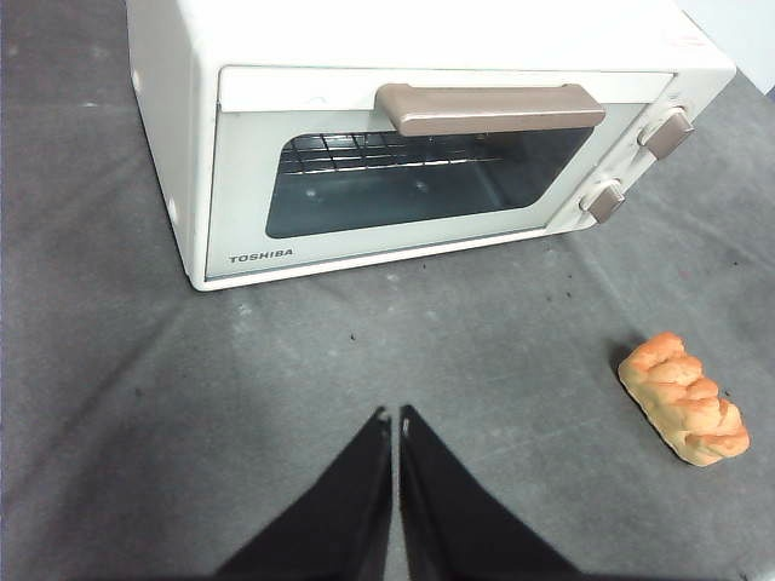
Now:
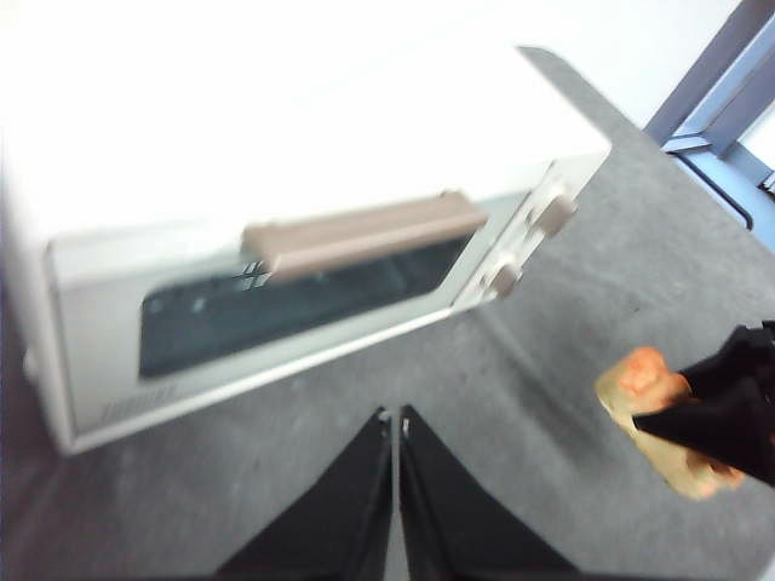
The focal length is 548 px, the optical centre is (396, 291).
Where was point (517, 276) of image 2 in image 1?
[619, 200]
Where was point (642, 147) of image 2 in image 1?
[759, 108]
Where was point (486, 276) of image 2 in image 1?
[585, 198]
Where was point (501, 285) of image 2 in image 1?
[600, 210]
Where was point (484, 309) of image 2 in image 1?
[576, 238]
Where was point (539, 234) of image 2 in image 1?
[648, 157]
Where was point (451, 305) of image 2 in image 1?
[545, 226]
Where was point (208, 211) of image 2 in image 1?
[356, 56]
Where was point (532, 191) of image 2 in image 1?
[649, 104]
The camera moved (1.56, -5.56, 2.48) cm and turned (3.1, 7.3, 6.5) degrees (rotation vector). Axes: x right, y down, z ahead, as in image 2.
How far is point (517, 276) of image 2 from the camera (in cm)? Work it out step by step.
Same point in image 1: (619, 200)
Lens distortion: small
Corrected for the turn = (619, 200) rotated by (-3.1, -7.3, -6.5) degrees = (531, 214)
Parallax in y = 214 - 276 = -62 px
Pixels from centre = 214 - 291 = -77 px
Depth = (focal length · move down - pixels from centre · move ahead) / parallax = (548 · (-5.56) - (-77) · 2.48) / (-62) = (-3046.88 - (-190.96)) / (-62) = -2855.92 / (-62) = 46.1 cm
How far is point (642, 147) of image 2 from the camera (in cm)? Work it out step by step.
Same point in image 1: (759, 108)
Lens distortion: small
Corrected for the turn = (759, 108) rotated by (-3.1, -7.3, -6.5) degrees = (642, 119)
Parallax in y = 119 - 147 = -28 px
Pixels from centre = 119 - 291 = -172 px
Depth = (focal length · move down - pixels from centre · move ahead) / parallax = (548 · (-5.56) - (-172) · 2.48) / (-28) = (-3046.88 - (-426.56)) / (-28) = -2620.32 / (-28) = 93.6 cm
